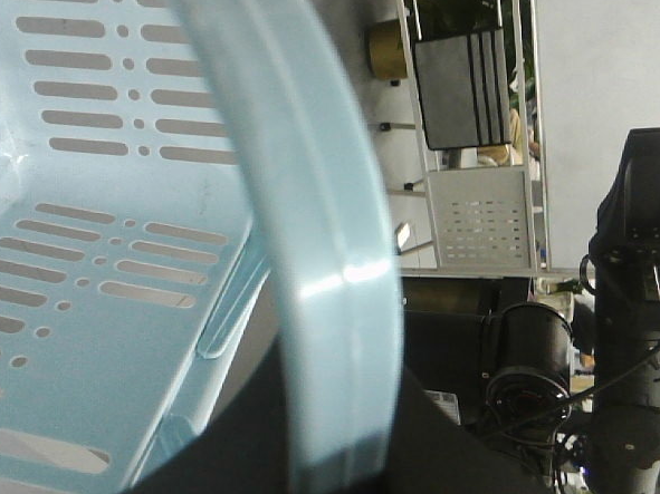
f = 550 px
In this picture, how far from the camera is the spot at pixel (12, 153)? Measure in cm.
33.5 cm.

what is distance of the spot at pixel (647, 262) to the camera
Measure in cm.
34.6 cm.

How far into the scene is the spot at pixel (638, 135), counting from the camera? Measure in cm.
33.3 cm.

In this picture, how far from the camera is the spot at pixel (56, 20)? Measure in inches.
11.4 in.

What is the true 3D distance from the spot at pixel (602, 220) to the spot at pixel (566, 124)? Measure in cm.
163.1 cm.

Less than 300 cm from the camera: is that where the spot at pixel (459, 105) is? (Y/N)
Y.

